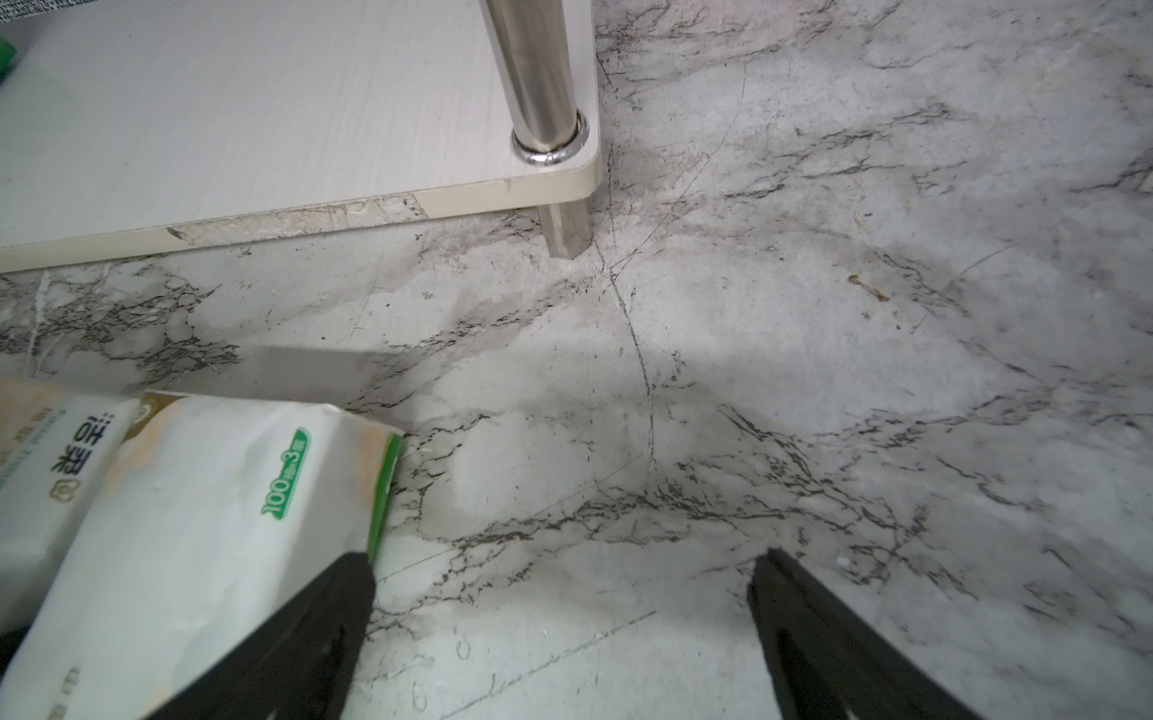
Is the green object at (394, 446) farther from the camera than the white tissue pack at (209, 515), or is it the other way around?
The green object.
